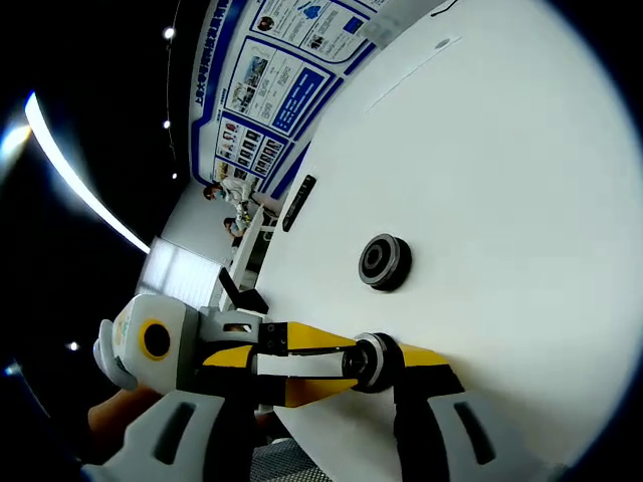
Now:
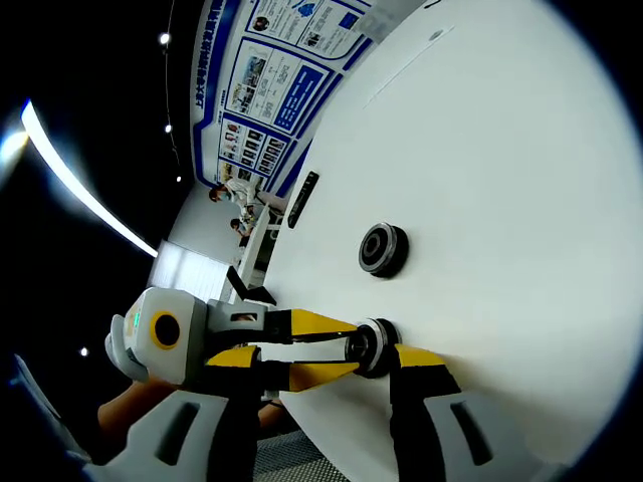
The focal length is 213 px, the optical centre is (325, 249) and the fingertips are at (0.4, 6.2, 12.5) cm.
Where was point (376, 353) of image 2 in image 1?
[376, 370]
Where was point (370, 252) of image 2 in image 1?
[371, 264]
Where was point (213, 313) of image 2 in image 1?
[205, 322]
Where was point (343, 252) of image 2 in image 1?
[340, 261]
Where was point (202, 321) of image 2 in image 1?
[193, 330]
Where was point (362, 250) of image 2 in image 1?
[362, 262]
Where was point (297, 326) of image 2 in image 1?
[294, 340]
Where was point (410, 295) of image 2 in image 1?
[411, 308]
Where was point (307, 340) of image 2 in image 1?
[304, 354]
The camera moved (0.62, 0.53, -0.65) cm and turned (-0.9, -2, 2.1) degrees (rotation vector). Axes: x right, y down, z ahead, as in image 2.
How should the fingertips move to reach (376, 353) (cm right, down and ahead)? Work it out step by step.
Match in image 1: (376, 370)
Lens distortion: too large to triangulate
Depth ≈ 11.8 cm
Right of the camera ≈ 3.2 cm
Down from the camera ≈ 6.5 cm
From the fingertips = (right, down, depth) − fingertips = (3.2, 6.5, 11.8) − (0.4, 6.2, 12.5) = (2.8, 0.3, -0.7) cm
If I closed now, would that point be between the fingertips? maybe
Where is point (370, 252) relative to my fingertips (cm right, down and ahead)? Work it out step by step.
Match in image 1: (371, 264)
Lens distortion: small
Without the rotation = (371, 264) rotated by (0.9, 2, -2.1) degrees = (379, 259)
Parallax in x = 379 − 370 = 9 px, too small to triangulate
Depth ≈ 16.5 cm
Right of the camera = (x − centre x) × depth / focal length = (370 − 325) × 16.5 / 213 = 3.5 cm
Down from the camera = (y − centre y) × depth / focal length = (252 − 249) × 16.5 / 213 = 0.2 cm
From the fingertips = (right, down, depth) − fingertips = (3.5, 0.2, 16.5) − (0.4, 6.2, 12.5) = (3.1, -6.0, 4.0) cm
If I closed now, would that point be between the fingertips? no
